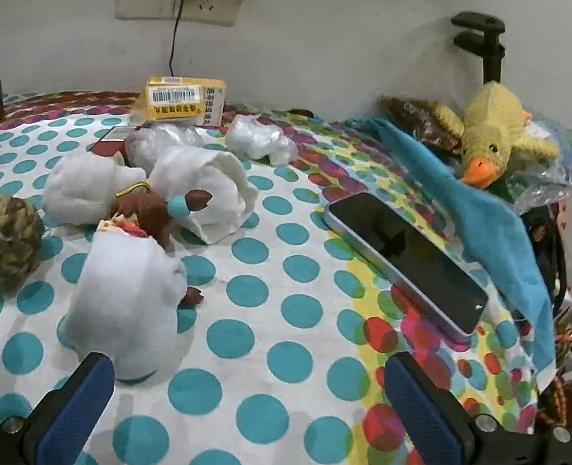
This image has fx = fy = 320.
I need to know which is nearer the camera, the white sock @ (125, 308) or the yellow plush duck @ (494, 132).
the white sock
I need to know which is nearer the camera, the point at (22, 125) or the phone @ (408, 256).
the phone @ (408, 256)
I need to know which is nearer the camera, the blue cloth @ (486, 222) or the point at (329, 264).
the point at (329, 264)
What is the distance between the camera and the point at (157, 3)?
329 millimeters
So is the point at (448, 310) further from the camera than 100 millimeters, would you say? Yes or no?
yes
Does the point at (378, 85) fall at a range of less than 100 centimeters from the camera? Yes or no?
yes
